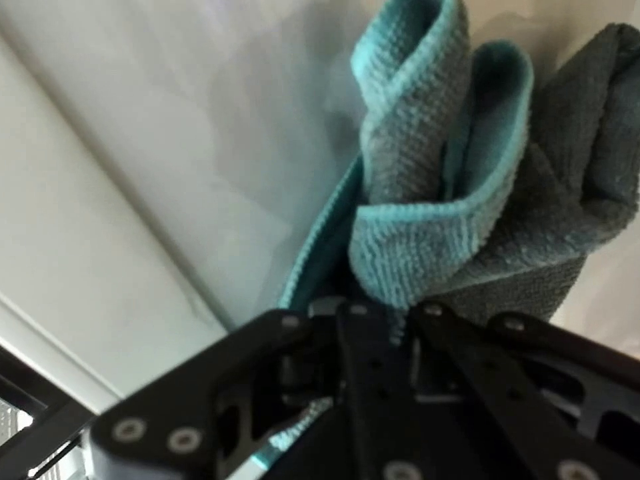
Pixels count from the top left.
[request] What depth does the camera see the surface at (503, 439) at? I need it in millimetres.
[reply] around 84 mm
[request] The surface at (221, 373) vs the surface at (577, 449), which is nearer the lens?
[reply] the surface at (577, 449)
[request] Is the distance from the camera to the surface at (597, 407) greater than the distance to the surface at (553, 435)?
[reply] yes
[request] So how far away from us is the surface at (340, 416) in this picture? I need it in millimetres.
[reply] around 91 mm
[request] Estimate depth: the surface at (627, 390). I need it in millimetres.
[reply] around 105 mm
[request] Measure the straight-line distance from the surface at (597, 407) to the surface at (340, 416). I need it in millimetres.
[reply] around 59 mm
